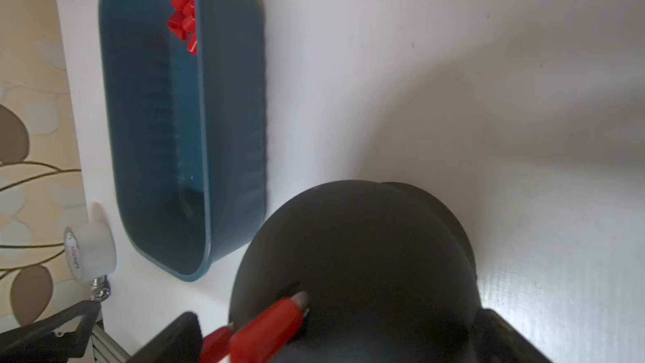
Along the approach vector, what's the offset from the TCP to the blue tray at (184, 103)? Measure in cm.
24.8 cm.
The blue tray sideways from the fingers: how far? Measure in cm.
17.1 cm to the left.
